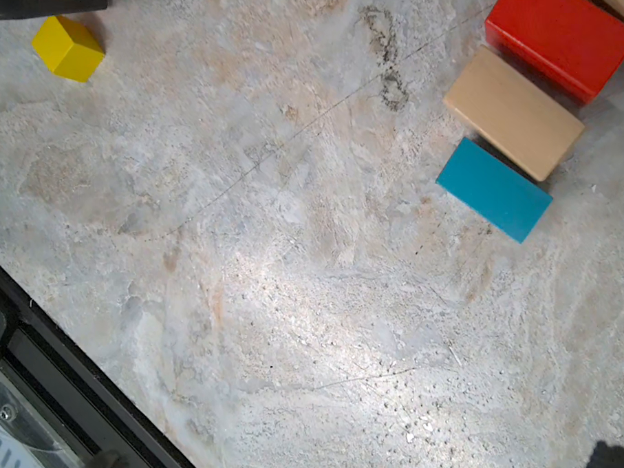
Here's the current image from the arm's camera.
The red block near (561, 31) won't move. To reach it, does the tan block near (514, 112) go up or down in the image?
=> Up
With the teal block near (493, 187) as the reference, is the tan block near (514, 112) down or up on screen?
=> Up
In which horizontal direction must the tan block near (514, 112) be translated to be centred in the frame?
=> Left
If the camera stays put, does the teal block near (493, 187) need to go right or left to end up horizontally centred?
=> Left
